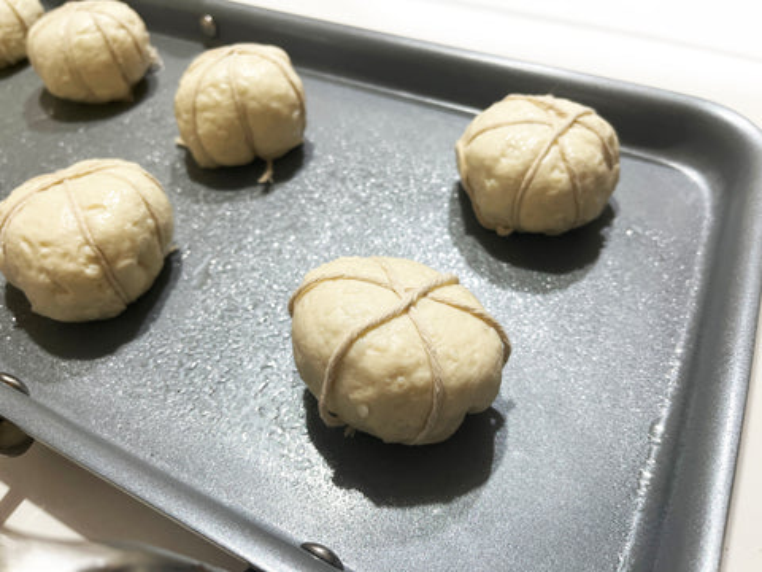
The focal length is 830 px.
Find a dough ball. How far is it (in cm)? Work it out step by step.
Pixel: (394, 348)
Edge pixels: (289, 304), (497, 391)
Size in pixels = √((497 − 289)² + (391 − 304)²) = 225 px
True size ≈ 7.2 cm
Distance from the camera = focal length × true size ÷ size in pixels = 830 × 7.2 ÷ 225 = 26.6 cm
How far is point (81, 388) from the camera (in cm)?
30.1
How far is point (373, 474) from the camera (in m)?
0.280
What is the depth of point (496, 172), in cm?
32.1
